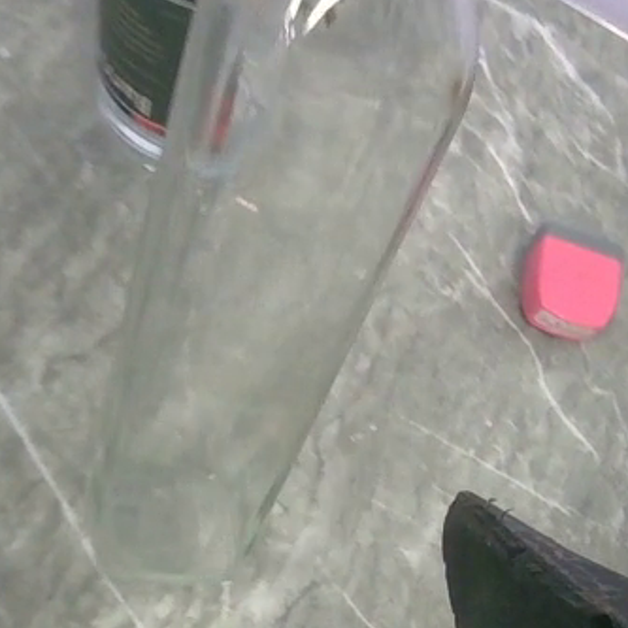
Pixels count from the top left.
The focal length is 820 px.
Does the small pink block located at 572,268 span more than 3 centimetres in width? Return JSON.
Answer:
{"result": true}
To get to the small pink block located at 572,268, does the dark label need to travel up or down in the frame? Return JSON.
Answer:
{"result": "down"}
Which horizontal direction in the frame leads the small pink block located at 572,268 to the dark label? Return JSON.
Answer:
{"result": "left"}
